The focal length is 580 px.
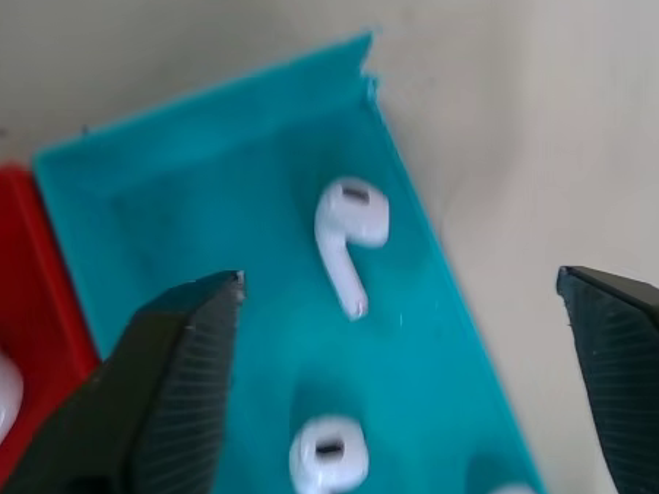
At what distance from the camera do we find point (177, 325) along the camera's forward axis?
75 millimetres

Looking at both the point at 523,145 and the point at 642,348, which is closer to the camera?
the point at 642,348

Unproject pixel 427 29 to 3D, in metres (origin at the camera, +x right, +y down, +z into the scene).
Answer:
(0.028, -0.061, 0.160)

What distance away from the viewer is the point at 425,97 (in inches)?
6.17

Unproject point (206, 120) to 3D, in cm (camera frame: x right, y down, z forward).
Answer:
(-2.7, -2.8, 13.0)

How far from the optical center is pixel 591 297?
0.291ft

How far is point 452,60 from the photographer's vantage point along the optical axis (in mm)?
159

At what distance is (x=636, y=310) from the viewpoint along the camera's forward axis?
75 mm

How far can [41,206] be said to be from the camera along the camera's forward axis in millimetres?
117

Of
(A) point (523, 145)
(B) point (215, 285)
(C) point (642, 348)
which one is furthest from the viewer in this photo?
(A) point (523, 145)

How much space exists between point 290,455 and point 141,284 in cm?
5.4

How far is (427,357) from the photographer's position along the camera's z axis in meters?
0.143

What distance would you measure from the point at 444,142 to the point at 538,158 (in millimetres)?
28

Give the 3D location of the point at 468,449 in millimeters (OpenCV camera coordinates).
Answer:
(34, 50, 141)

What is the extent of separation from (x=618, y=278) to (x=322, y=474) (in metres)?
0.075

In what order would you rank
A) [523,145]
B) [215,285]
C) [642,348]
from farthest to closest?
[523,145], [215,285], [642,348]

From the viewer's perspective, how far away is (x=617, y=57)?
163 millimetres

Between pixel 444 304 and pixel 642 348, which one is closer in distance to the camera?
pixel 642 348

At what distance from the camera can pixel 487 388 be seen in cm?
14.3

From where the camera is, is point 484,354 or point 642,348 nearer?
point 642,348

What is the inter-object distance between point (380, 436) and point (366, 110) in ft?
0.271

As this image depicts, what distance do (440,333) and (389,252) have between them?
0.96 inches

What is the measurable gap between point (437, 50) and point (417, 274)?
0.064m
